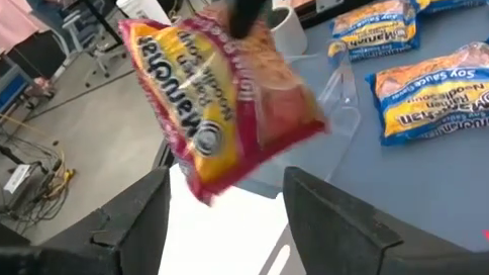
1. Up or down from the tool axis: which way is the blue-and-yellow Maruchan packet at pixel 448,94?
down
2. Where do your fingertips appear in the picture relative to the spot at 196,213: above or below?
above
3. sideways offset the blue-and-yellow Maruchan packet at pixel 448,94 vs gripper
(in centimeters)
right 24.7
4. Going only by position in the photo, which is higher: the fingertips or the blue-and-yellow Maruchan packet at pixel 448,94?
the blue-and-yellow Maruchan packet at pixel 448,94
